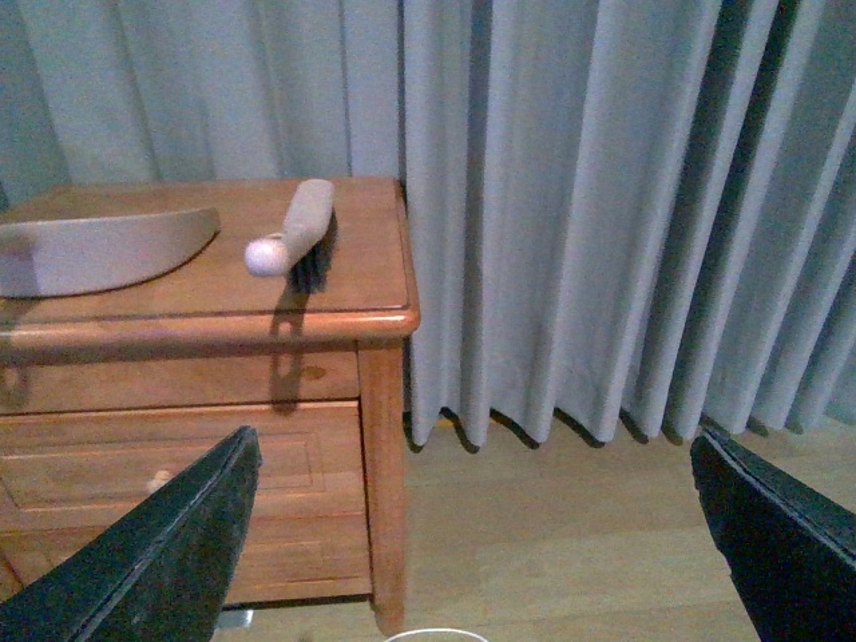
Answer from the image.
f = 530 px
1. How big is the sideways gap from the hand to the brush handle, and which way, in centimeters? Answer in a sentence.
Centering the tool tip on the brush handle calls for a sideways translation of 11.2 cm left.
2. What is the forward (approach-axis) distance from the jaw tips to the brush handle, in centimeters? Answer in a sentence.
To be level with the brush handle, the gripper must still advance 25.3 cm.
